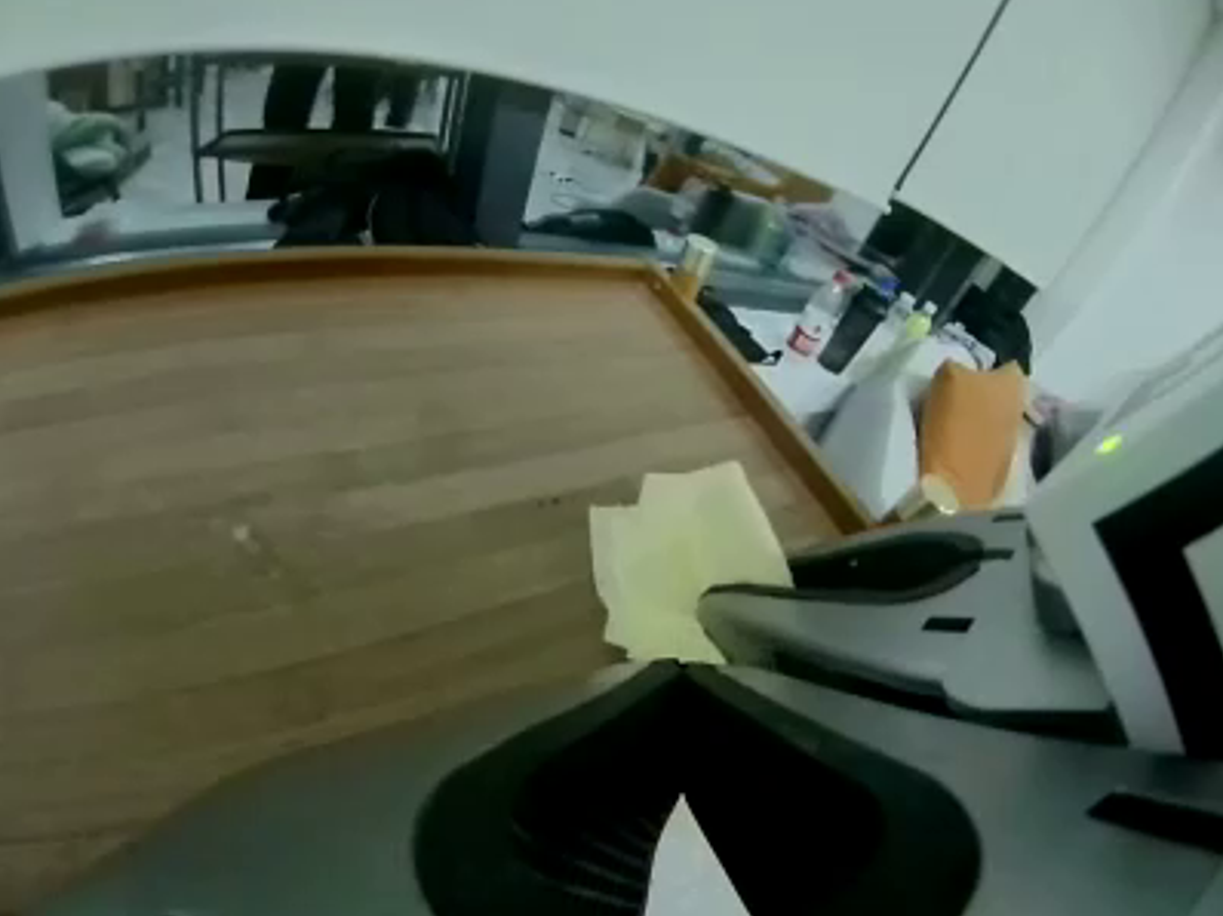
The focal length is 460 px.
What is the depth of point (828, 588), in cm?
15.2
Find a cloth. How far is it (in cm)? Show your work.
Pixel: (677, 564)
Edge pixels: (594, 583), (785, 551)
Size in the image = √((785 − 594)² + (583 − 551)²) = 194 px
Real size ≈ 7.1 cm
Distance = focal length × real size ÷ size in the image = 460 × 7.1 ÷ 194 = 16.8 cm
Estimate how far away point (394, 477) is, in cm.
16.3
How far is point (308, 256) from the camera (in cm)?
20.2
